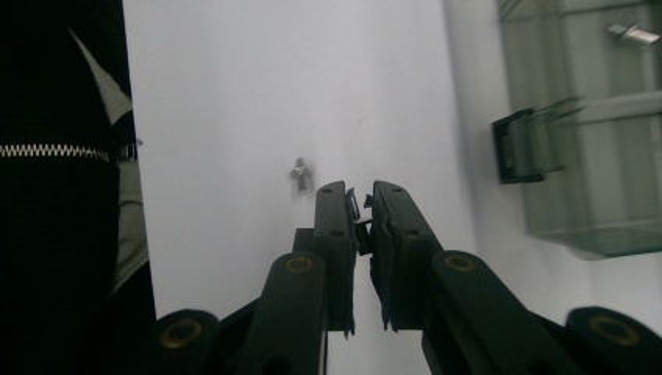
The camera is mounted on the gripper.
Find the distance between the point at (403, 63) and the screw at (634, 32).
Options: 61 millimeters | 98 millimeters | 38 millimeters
98 millimeters
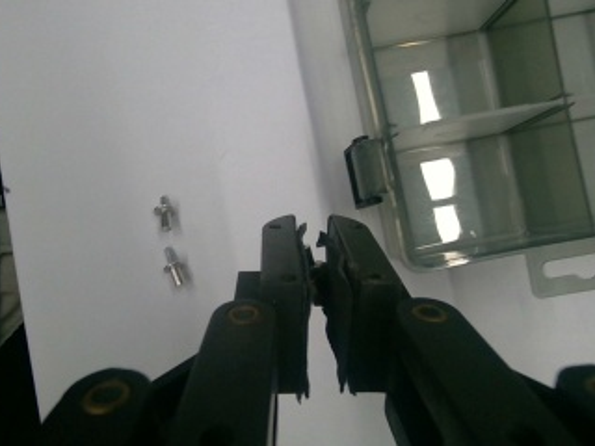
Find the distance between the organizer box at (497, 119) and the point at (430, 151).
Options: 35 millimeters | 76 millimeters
35 millimeters
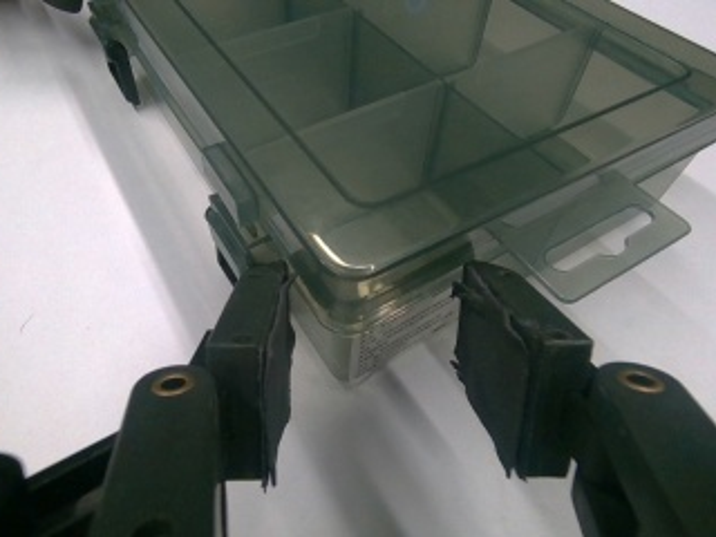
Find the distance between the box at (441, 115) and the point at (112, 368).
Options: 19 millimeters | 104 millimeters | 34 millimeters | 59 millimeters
104 millimeters
